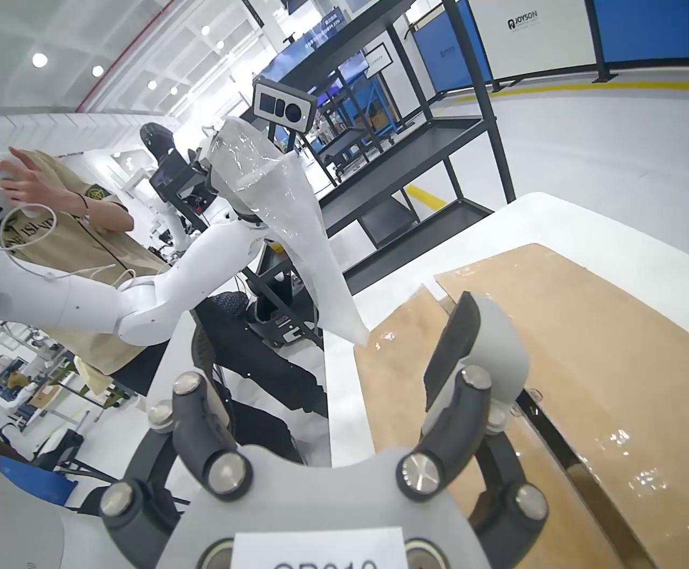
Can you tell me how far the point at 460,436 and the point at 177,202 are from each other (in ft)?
2.531

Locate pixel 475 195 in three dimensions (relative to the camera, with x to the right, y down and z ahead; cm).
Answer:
(88.4, -62.6, 162.5)

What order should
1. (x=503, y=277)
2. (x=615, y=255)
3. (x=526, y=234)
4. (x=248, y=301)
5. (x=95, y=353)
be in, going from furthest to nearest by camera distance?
(x=248, y=301) → (x=95, y=353) → (x=526, y=234) → (x=615, y=255) → (x=503, y=277)

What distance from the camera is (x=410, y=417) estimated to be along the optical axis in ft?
0.747

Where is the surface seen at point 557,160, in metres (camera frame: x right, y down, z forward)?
(1.331, -0.806, 1.464)

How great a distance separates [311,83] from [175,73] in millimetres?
5842

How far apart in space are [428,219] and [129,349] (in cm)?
113.4

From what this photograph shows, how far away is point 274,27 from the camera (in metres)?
3.393

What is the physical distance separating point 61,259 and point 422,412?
0.835m

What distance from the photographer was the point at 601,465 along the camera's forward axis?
13.3 centimetres

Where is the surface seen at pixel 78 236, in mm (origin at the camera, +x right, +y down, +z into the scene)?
(-635, -144, 614)

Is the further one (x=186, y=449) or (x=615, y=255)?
(x=615, y=255)

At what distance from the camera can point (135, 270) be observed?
2.314 feet

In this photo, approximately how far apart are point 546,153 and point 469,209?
1.146 metres

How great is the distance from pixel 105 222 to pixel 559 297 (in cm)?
90.7

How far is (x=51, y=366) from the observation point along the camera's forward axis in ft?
8.761

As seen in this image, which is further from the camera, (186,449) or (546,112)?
(546,112)

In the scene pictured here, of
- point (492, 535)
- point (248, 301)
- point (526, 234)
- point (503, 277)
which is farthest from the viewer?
point (248, 301)

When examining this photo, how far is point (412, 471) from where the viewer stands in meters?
0.057

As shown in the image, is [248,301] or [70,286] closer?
[70,286]

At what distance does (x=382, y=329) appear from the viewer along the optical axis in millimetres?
310

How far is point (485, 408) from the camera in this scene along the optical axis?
0.072 m

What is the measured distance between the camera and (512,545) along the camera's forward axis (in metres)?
0.060
